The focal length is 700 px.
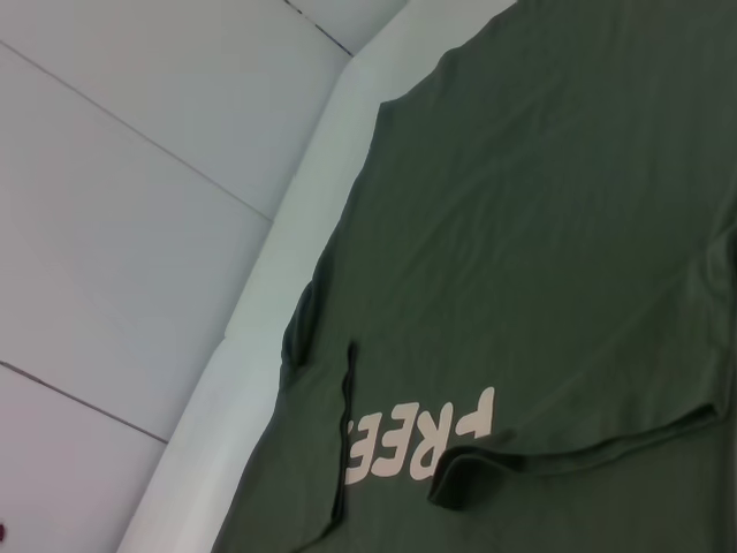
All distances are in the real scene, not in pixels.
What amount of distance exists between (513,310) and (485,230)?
102 mm

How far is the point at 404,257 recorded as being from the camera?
0.625m

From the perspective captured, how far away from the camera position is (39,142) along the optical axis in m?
0.969

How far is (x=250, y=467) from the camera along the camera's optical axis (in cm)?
64.2

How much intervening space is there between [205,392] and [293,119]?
0.527 m

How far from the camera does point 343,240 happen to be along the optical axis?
785mm

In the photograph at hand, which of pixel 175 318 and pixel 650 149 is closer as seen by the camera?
pixel 650 149

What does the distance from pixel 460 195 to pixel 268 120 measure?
676 millimetres

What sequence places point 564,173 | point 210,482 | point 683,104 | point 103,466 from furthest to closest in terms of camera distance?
1. point 103,466
2. point 210,482
3. point 564,173
4. point 683,104

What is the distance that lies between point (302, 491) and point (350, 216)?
0.358 metres

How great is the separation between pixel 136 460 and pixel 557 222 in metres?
0.705

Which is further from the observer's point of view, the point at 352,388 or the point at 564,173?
the point at 352,388

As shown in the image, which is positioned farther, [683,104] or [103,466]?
[103,466]

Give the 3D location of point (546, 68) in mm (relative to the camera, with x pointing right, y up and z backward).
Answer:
(145, 178, -595)

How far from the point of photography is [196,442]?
84.4 centimetres

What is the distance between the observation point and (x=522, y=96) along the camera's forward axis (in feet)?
1.974

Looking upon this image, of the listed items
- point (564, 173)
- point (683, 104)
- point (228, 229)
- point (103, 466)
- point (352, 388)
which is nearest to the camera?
point (683, 104)

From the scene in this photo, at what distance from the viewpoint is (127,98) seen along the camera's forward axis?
1.059 metres

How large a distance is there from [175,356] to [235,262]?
0.179m

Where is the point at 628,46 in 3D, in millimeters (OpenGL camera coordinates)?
(180, 166, -502)

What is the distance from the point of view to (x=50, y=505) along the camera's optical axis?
86.5 cm

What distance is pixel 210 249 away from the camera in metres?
1.075

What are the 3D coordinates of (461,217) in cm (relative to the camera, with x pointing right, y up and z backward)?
(7.1, 5.1, -57.5)
